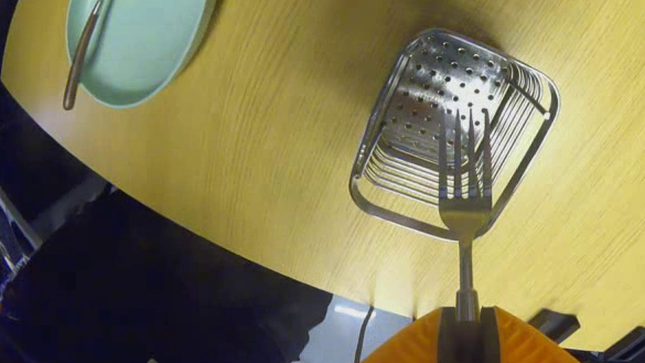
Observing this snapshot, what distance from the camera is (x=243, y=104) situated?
0.920 feet

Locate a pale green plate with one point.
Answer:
[161, 9]

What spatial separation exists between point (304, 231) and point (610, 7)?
0.31m

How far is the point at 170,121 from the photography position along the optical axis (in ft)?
1.02

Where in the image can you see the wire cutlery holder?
[453, 130]

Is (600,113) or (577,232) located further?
(577,232)

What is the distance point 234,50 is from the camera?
263 mm

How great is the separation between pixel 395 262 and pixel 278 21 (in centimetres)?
24.3

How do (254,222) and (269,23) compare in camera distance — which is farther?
(254,222)

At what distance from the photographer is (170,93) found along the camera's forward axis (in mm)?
299

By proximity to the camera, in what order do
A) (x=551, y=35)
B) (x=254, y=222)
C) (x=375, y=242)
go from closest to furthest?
1. (x=551, y=35)
2. (x=375, y=242)
3. (x=254, y=222)

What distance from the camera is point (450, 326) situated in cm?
11.6

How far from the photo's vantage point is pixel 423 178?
10.06 inches

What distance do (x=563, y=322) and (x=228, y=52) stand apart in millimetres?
432

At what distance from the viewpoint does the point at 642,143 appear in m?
0.19

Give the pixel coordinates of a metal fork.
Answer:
[464, 185]

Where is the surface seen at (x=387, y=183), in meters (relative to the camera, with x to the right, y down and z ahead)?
(0.049, 0.002, 0.269)

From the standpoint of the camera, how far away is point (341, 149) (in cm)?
27.1

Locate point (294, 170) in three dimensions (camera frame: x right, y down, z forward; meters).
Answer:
(-0.023, -0.010, 0.292)

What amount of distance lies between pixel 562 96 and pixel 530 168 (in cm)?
6.7
